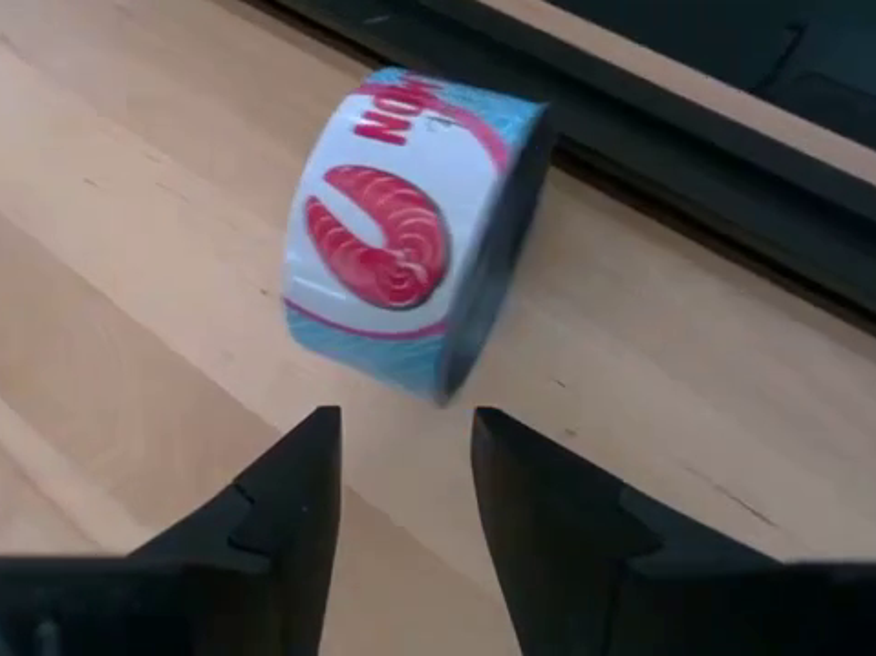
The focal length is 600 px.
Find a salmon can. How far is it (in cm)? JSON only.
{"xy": [427, 163], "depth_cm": 10.0}
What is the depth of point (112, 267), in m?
0.189
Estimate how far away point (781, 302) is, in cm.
13.8
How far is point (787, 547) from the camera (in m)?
0.133
